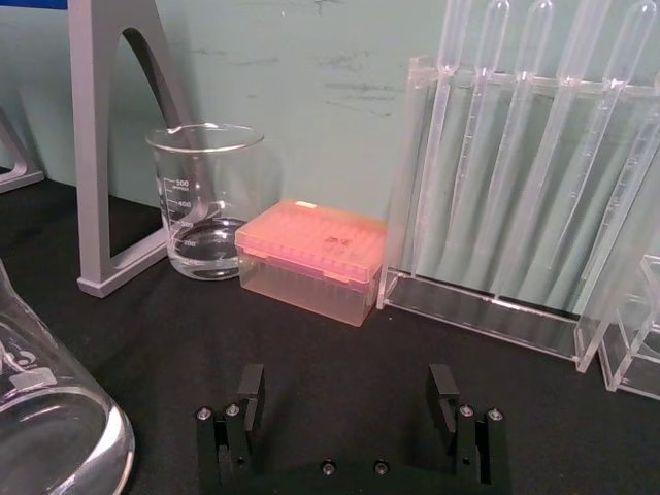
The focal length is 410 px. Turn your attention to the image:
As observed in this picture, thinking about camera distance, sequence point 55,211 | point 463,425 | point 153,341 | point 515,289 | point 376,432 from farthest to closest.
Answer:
point 55,211 → point 515,289 → point 153,341 → point 376,432 → point 463,425

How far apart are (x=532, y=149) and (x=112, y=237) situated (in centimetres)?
39.4

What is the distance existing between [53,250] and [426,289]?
0.352m

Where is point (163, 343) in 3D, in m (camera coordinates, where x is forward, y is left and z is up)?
(0.285, 0.116, -0.068)

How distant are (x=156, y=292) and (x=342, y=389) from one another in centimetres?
17.9

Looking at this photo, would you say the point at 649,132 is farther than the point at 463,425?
Yes

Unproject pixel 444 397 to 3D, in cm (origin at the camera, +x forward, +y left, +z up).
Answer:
(14.7, -4.3, -5.5)

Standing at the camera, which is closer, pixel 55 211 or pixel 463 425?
pixel 463 425

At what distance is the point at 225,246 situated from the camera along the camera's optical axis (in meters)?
0.343

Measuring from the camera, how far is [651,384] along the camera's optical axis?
0.265 m

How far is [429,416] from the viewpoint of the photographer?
0.243m

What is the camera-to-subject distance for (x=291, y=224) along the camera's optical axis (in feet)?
1.124

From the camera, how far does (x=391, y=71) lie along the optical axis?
0.315 meters

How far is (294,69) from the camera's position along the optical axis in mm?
345

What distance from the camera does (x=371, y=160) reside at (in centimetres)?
35.3

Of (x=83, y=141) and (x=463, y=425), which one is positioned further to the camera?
(x=83, y=141)

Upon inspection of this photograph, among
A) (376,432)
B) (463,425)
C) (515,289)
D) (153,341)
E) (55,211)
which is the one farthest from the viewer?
(55,211)

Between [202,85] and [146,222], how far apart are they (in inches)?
6.40

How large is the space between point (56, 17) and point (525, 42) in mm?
459

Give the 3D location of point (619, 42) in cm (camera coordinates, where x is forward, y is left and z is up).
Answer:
(24.7, -17.9, 12.6)

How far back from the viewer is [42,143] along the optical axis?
520 mm

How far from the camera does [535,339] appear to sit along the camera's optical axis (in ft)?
1.010

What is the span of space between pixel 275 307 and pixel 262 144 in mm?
162
